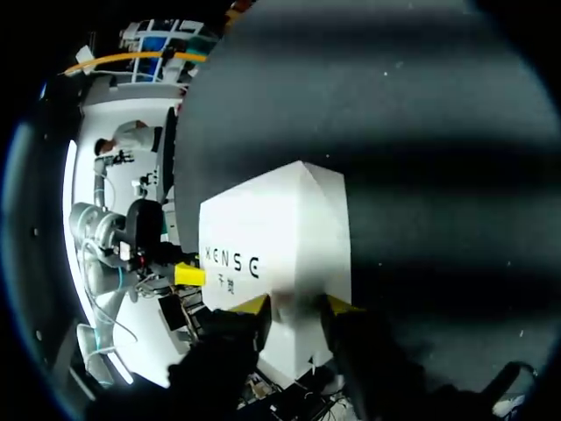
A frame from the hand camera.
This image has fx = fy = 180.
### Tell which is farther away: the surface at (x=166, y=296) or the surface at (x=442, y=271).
The surface at (x=166, y=296)

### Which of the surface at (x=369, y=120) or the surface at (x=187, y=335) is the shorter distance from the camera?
The surface at (x=369, y=120)

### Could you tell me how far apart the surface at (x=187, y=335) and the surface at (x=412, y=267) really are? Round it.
359 cm

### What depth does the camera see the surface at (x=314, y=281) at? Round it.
10 cm

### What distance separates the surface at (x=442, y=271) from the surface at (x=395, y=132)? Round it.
9 cm

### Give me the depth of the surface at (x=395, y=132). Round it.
9 cm

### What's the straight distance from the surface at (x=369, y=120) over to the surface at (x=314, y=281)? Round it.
11 cm

